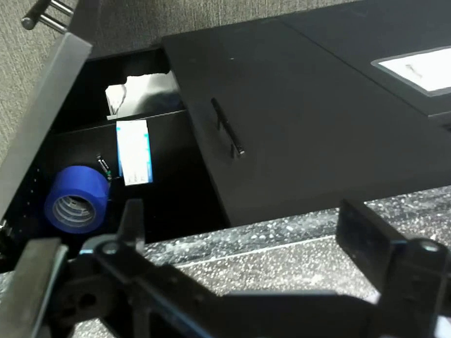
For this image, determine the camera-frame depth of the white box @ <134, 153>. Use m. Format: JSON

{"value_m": 0.660}

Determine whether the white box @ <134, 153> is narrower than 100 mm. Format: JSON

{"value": true}

